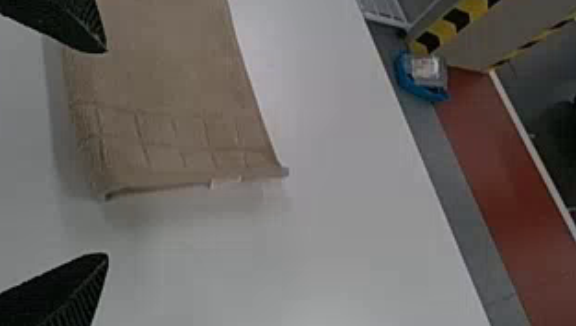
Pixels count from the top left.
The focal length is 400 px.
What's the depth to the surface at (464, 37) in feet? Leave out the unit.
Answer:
7.5
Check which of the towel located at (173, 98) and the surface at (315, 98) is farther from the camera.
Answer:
surface at (315, 98)
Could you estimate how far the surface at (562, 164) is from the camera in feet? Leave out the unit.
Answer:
9.3
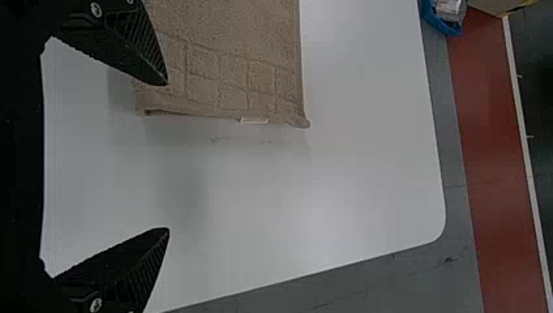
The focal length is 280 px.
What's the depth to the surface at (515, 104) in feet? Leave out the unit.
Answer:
7.5
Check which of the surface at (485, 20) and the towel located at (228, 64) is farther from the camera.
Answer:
surface at (485, 20)
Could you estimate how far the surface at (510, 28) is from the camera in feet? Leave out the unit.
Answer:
8.0
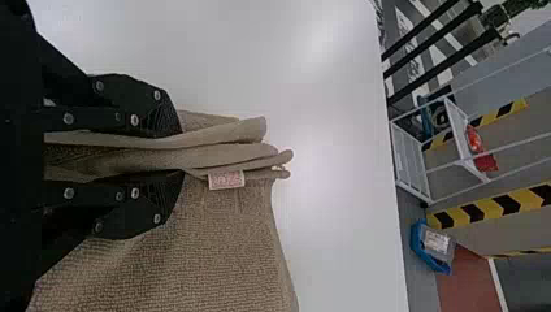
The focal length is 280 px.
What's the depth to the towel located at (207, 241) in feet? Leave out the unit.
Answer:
0.7
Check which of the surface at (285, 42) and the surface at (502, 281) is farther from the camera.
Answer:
surface at (502, 281)
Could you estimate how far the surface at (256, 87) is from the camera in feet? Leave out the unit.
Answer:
1.1
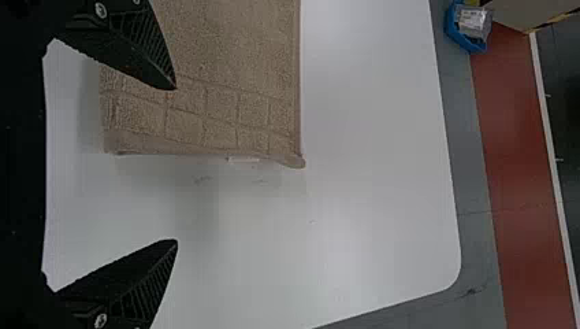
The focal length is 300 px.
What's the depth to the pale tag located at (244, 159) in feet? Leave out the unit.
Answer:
0.9
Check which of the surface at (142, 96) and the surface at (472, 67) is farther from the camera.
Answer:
surface at (472, 67)
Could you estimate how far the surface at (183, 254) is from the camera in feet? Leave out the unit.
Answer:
0.8
